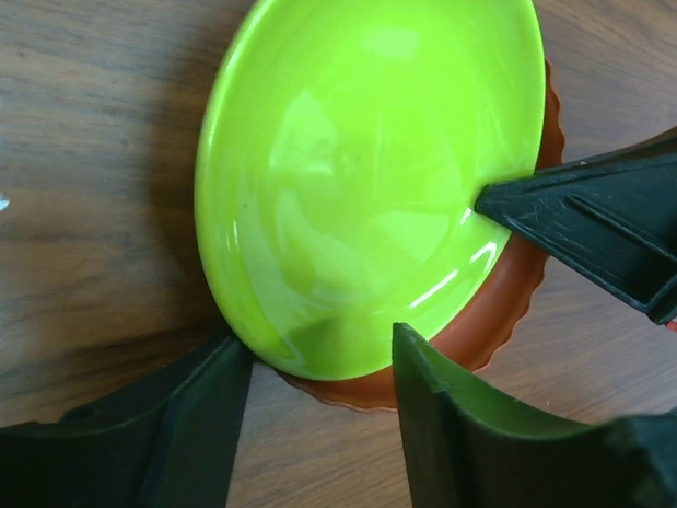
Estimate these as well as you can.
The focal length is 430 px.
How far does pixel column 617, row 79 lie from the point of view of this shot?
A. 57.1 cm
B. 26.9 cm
B. 26.9 cm
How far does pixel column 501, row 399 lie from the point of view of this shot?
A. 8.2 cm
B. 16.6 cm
A. 8.2 cm
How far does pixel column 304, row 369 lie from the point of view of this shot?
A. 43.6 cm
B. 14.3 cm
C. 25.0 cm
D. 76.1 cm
B. 14.3 cm
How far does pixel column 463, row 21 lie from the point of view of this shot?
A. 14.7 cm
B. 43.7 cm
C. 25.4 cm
A. 14.7 cm
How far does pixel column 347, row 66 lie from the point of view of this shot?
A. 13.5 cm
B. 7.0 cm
A. 13.5 cm
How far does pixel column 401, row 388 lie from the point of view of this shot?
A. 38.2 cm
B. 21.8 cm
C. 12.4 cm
C. 12.4 cm
